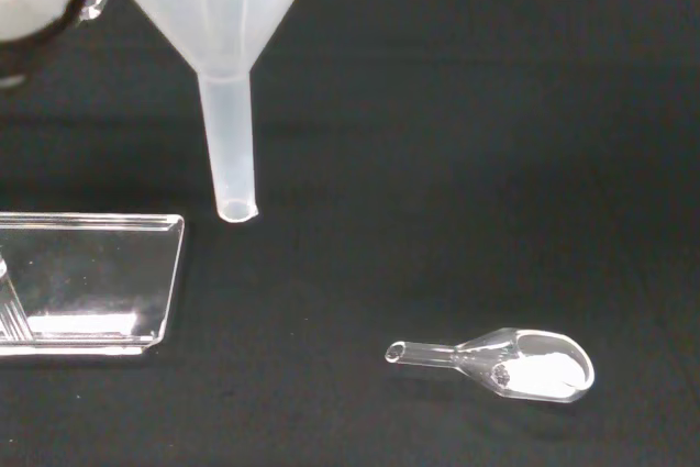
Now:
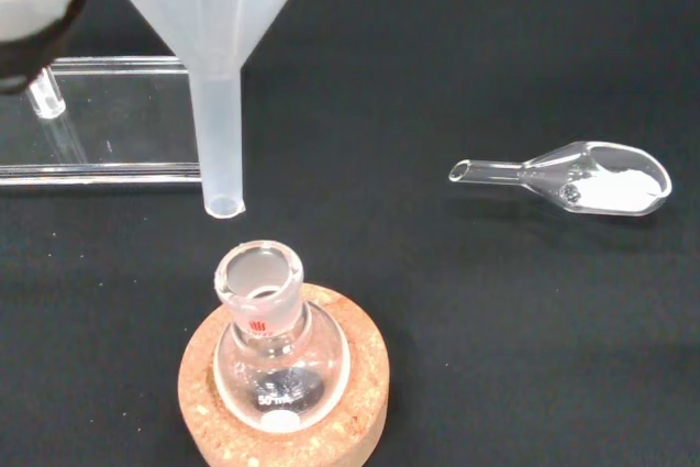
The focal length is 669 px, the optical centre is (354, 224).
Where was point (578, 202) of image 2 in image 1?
[508, 385]
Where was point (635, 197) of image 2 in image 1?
[561, 385]
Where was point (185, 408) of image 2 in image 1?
out of view
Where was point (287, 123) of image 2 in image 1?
[230, 287]
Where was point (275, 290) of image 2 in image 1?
out of view
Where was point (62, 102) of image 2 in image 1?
[4, 265]
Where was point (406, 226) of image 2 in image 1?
[342, 408]
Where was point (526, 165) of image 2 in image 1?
[459, 349]
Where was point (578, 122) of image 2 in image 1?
[510, 294]
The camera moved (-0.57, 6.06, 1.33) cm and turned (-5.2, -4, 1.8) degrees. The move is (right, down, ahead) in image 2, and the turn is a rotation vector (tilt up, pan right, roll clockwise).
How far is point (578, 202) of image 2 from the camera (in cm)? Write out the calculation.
In image 1: (508, 385)
Lens distortion: small
With the camera's turn undone = (508, 385) rotated by (5.2, 4, -1.8) degrees = (559, 319)
Parallax in y = 319 - 202 = 117 px
Pixels from centre = 319 - 224 = 95 px
Depth = (focal length * move down - pixels from centre * move ahead) / parallax = (669 * 6.06 - 95 * 1.33) / 117 = (4054.14 - 126.35) / 117 = 3927.79 / 117 = 33.6 cm
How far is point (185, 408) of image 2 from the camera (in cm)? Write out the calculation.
In image 1: out of view, so can't triangulate
Depth by eye ≈ 24.1 cm
